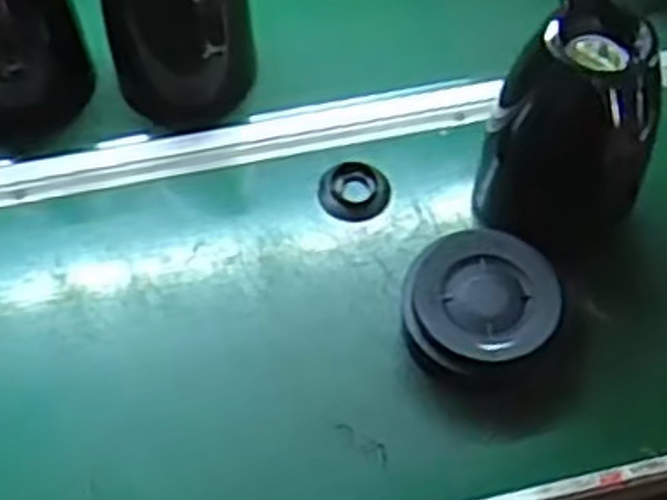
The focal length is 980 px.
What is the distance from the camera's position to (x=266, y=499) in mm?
711

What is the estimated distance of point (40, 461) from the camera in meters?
0.728

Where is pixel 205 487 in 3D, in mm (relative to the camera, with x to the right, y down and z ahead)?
(-91, 169, 714)

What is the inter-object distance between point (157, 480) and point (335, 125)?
1.158ft

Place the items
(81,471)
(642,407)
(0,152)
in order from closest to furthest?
1. (81,471)
2. (642,407)
3. (0,152)

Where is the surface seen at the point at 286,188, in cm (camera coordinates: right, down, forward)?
(-4.1, -5.3, 85.4)

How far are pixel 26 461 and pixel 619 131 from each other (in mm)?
484

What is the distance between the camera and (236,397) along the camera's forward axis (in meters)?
0.744

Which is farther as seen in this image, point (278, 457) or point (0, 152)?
point (0, 152)

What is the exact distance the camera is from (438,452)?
735mm

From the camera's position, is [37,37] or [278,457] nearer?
[278,457]

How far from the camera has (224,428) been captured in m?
0.734

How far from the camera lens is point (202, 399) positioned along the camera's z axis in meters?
0.744

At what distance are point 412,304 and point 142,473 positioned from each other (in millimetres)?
231

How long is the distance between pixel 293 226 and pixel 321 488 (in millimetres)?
221

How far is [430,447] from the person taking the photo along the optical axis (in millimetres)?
735

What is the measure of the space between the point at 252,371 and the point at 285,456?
0.230ft

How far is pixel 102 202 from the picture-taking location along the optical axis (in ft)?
2.766

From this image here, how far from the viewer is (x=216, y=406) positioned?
74.1cm

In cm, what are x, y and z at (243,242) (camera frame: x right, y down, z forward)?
(-7.4, -0.7, 81.6)

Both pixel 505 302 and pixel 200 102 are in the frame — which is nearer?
pixel 505 302

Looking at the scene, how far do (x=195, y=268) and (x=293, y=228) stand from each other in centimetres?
8.9

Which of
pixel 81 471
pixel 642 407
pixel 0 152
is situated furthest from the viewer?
pixel 0 152
